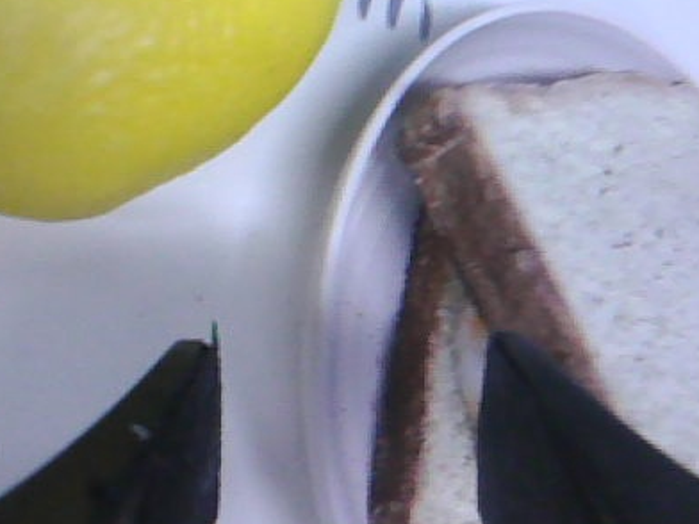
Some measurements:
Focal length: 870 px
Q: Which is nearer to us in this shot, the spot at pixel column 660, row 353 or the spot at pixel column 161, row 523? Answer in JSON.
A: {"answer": "spot at pixel column 161, row 523"}
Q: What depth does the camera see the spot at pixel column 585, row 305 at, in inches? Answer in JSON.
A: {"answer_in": 7}
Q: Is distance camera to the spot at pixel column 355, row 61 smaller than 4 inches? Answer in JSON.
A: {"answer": false}
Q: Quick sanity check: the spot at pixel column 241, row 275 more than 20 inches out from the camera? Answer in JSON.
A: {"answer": false}
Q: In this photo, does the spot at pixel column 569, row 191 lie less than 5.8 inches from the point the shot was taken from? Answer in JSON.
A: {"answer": false}
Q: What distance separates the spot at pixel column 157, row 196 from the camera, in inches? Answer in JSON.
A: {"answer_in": 7}
